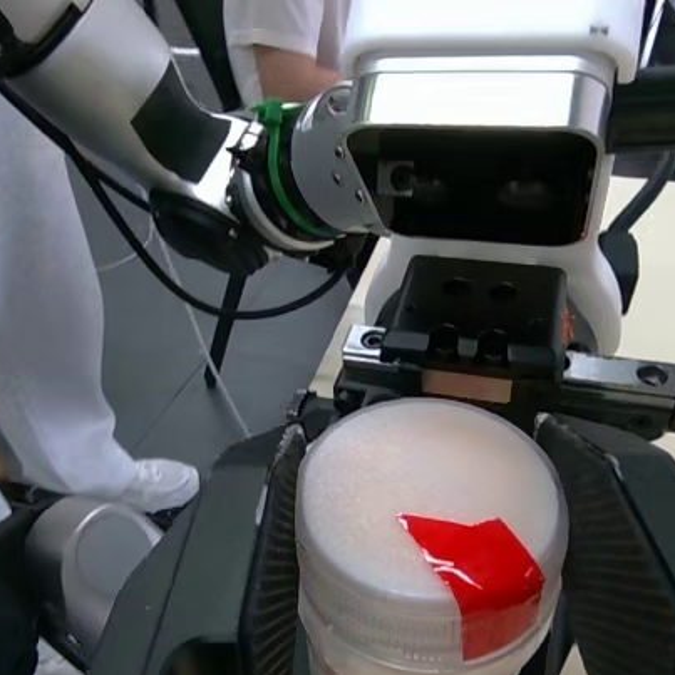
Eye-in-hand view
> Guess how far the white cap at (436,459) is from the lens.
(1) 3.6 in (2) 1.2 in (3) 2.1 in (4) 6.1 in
(1)
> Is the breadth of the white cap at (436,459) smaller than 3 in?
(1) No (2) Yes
(2)
